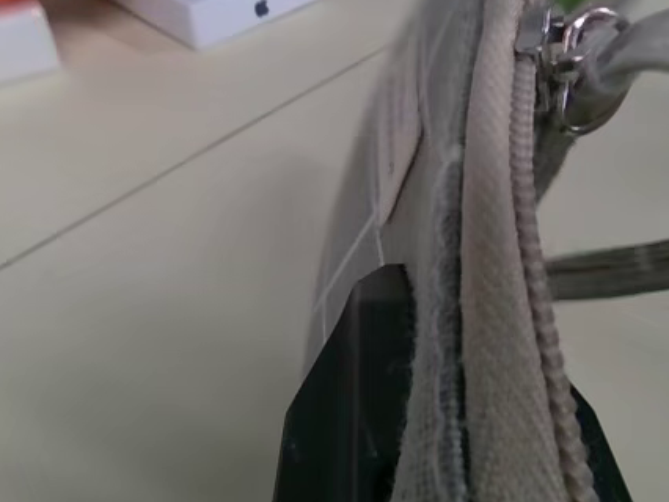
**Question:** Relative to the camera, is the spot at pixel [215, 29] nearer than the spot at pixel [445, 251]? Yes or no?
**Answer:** No.

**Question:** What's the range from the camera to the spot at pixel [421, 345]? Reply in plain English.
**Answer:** That's 2.6 inches.

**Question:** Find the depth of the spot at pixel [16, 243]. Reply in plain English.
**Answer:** Depth: 9.4 inches.

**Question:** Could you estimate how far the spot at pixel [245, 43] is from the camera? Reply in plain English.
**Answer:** The camera is 13.8 inches from the spot at pixel [245, 43].

